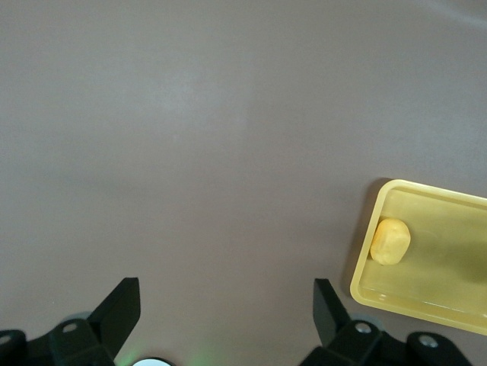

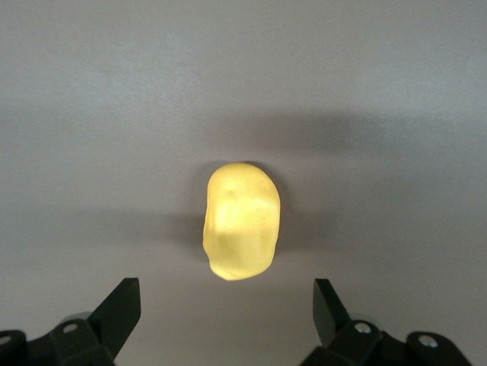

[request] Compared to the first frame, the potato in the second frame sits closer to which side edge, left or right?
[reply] Left.
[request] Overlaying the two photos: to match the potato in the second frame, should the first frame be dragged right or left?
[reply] Left.
